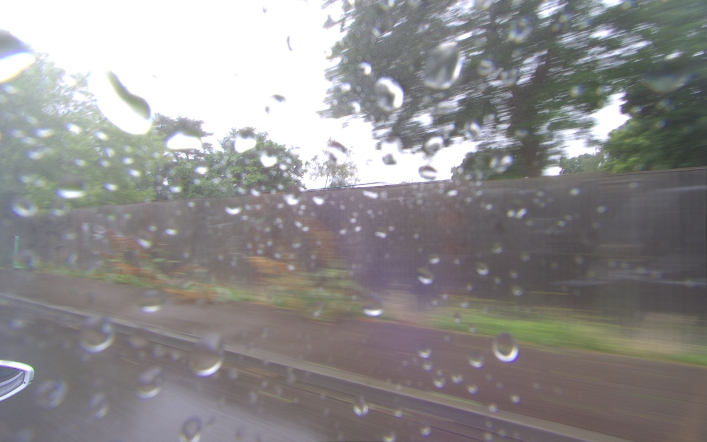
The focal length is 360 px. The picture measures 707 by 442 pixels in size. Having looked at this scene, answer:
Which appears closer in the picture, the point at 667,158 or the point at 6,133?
the point at 6,133

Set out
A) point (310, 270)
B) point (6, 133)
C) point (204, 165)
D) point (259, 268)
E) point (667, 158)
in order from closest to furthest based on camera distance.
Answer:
point (310, 270), point (259, 268), point (6, 133), point (667, 158), point (204, 165)

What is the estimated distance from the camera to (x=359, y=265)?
6.17 m

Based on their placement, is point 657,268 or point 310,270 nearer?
point 657,268

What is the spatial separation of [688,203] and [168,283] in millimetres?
8526

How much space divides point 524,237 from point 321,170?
2833 inches

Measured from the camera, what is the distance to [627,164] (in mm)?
32753

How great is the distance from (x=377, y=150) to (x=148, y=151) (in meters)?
11.2

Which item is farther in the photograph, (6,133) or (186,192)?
(186,192)

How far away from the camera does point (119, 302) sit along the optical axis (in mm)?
6938

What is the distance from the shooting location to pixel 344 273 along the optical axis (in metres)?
6.32

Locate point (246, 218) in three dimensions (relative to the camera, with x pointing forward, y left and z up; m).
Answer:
(7.65, 2.27, 0.18)

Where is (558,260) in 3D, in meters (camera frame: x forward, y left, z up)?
(4.61, -2.60, -0.40)

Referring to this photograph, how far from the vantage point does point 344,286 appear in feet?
19.3

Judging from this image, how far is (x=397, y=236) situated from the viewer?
19.1 feet

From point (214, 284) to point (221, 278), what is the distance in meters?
0.28

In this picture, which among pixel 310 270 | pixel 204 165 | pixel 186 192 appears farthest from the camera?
pixel 204 165

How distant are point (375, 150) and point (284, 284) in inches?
371

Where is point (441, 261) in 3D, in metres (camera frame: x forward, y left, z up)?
(5.43, -1.31, -0.49)

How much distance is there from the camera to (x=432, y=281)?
5.49 m

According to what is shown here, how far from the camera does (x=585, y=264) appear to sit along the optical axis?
445cm

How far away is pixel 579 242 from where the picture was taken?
4.48 meters

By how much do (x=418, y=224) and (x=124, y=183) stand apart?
54.4 ft
